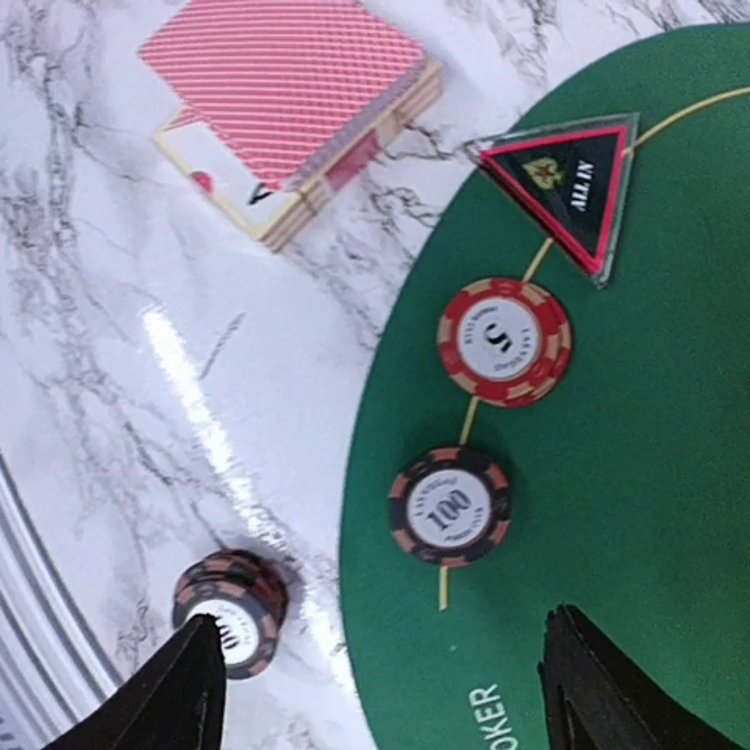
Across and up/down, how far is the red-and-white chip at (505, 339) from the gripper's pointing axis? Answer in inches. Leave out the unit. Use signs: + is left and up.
-1.6, 0.8
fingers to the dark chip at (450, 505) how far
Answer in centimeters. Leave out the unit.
7.8
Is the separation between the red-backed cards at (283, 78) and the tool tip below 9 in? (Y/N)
Y
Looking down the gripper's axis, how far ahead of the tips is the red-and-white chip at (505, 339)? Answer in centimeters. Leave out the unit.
9.7
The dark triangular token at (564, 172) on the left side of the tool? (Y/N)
N
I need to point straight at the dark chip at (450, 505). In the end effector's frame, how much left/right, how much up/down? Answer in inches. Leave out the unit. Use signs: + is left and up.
-0.9, -1.0
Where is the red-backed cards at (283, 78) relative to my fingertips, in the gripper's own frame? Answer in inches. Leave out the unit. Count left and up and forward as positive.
1.2, 4.1, 4.7
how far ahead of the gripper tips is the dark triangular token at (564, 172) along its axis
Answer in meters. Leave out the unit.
0.127
